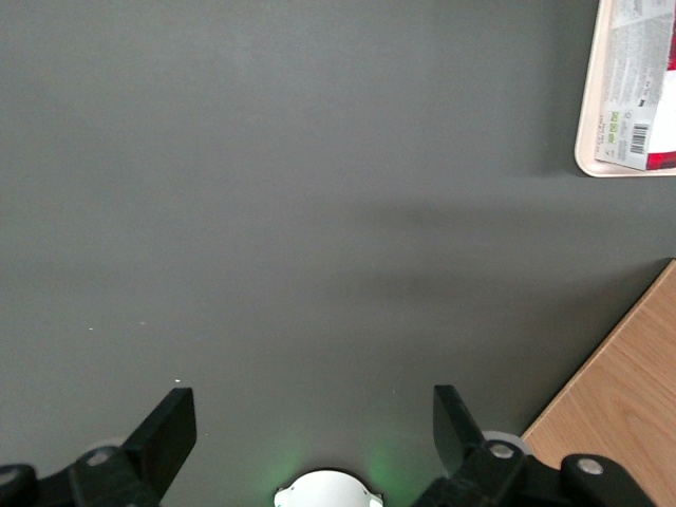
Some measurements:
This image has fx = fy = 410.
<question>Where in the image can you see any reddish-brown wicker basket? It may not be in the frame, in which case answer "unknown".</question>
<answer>unknown</answer>
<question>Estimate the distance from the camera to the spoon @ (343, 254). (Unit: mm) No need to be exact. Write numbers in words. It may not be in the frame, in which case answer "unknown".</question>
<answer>unknown</answer>
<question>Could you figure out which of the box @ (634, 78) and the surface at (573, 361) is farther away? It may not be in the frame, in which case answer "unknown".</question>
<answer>the surface at (573, 361)</answer>
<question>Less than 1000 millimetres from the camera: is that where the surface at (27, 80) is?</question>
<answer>yes</answer>
